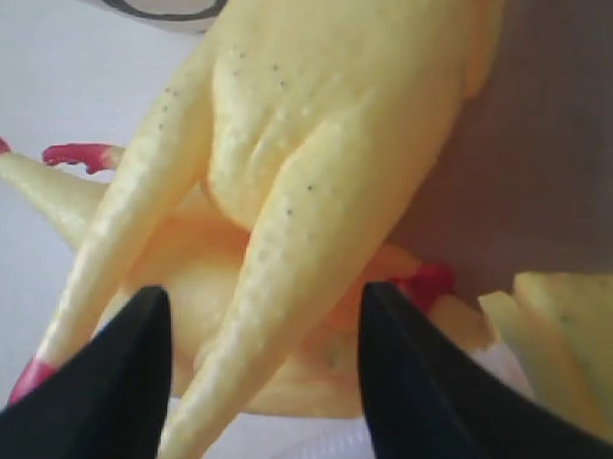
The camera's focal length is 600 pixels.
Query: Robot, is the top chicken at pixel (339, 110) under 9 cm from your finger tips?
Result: yes
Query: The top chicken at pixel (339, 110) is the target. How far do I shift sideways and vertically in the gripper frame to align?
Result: 1.8 cm to the right, 3.4 cm up
